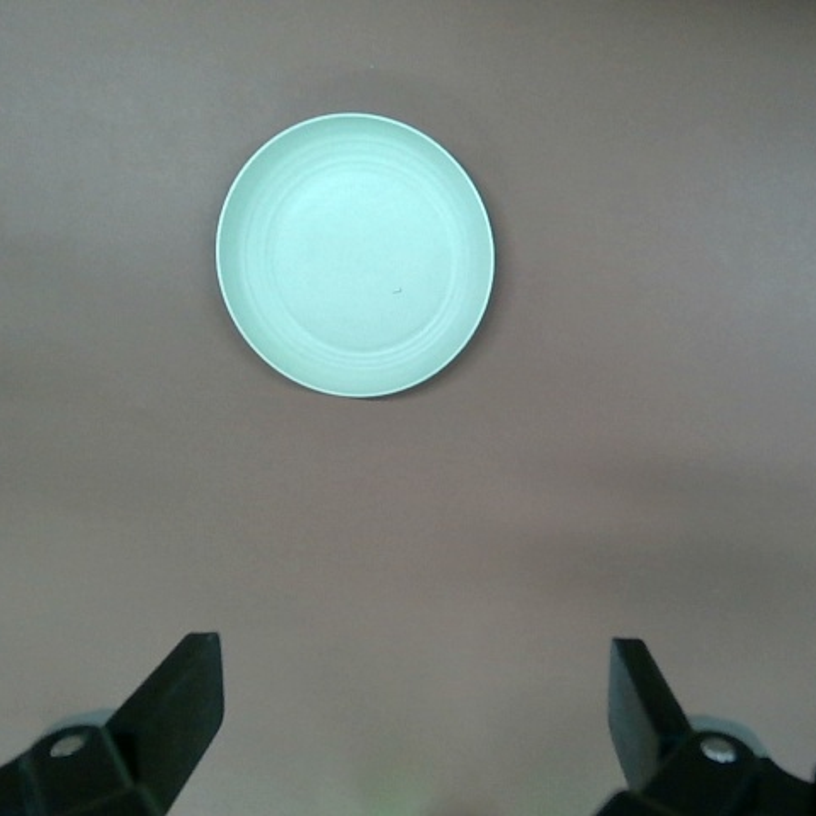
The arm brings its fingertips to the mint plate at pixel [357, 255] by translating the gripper three inches left, six inches up and sixteen inches forward.
